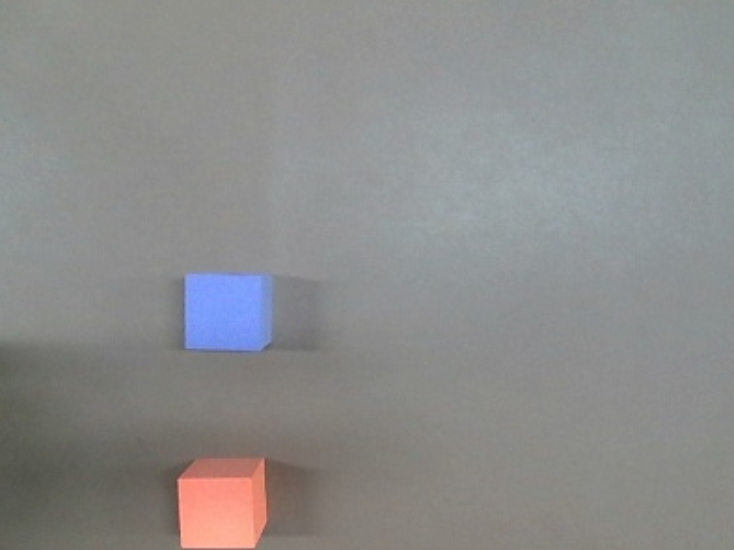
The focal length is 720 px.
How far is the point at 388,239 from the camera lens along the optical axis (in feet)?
2.067

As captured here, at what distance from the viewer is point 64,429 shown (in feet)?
2.130

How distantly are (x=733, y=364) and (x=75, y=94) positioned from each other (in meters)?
0.618

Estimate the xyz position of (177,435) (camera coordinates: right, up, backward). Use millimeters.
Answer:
(-172, -146, -645)

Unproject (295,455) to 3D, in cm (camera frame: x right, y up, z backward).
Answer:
(-6.5, -16.4, -64.1)

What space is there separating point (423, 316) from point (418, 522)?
0.189 metres

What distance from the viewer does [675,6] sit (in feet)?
2.010

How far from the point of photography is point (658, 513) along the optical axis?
0.628 m

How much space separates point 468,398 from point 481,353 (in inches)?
1.63

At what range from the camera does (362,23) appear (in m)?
0.624

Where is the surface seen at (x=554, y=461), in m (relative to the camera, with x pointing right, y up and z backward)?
(0.167, -0.166, -0.631)

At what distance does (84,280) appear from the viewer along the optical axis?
643mm

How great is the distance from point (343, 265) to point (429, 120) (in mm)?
143

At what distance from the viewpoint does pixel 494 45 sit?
2.034ft

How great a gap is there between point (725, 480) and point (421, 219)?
35.6 centimetres

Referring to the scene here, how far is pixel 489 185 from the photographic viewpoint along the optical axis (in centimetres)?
62.5

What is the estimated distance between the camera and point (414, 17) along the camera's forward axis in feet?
2.040

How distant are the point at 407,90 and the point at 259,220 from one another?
0.168m
